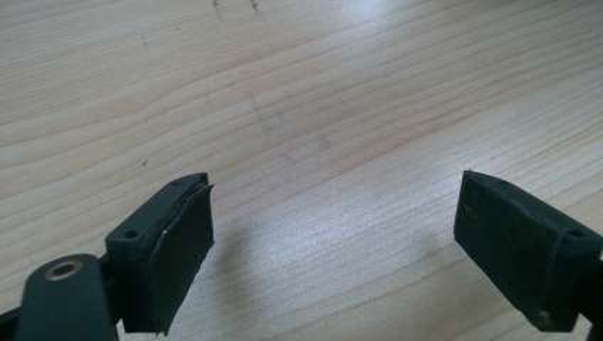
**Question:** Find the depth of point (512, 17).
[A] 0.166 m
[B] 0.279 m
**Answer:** [A]

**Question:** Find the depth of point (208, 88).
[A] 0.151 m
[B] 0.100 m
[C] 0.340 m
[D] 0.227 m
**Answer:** [A]

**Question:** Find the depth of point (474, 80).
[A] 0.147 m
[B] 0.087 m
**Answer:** [A]

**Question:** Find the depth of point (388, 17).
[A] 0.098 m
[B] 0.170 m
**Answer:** [B]

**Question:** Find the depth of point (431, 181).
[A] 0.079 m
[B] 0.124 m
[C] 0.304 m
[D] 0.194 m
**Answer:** [B]

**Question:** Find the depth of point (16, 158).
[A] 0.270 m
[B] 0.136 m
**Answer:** [B]

